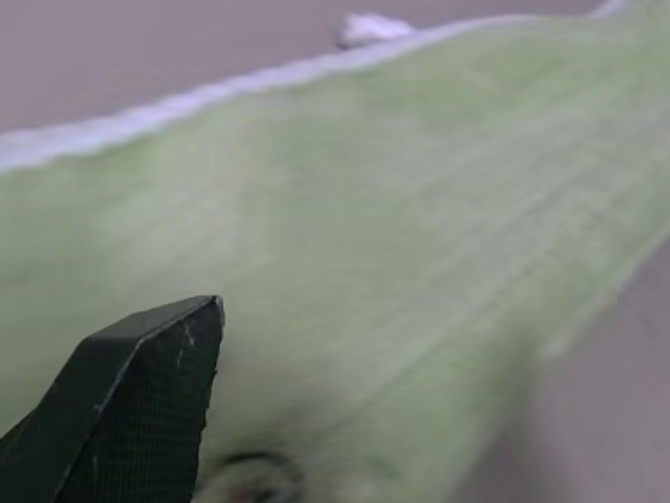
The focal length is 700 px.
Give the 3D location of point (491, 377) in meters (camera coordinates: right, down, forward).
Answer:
(0.034, 0.028, 0.150)

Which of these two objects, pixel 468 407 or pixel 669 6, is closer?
pixel 468 407

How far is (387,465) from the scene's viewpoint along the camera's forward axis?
0.131 meters

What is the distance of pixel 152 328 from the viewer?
8.4cm

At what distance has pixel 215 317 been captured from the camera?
4.11 inches

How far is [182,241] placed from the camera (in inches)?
6.01

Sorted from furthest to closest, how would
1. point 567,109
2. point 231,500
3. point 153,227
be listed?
point 567,109 > point 153,227 > point 231,500

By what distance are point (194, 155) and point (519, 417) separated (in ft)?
0.318

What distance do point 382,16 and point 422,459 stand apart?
17.9cm

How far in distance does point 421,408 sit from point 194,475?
0.196 ft

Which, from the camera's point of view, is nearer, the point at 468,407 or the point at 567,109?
the point at 468,407

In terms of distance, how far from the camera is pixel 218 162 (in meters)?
0.169

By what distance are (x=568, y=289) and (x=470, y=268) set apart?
0.029m

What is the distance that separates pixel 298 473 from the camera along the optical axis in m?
0.121

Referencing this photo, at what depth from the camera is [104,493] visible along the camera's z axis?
0.067 m

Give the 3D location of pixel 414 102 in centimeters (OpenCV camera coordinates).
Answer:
(2.4, -4.4, 20.5)

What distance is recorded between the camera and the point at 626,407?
159mm

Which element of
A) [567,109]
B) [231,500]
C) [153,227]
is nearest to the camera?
[231,500]

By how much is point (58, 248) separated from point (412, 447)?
0.083 m

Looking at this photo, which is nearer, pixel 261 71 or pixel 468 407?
pixel 468 407

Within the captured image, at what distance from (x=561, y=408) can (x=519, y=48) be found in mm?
129

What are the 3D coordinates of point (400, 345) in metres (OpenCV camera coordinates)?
(0.014, 0.020, 0.144)

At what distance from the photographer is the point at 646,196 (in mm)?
202
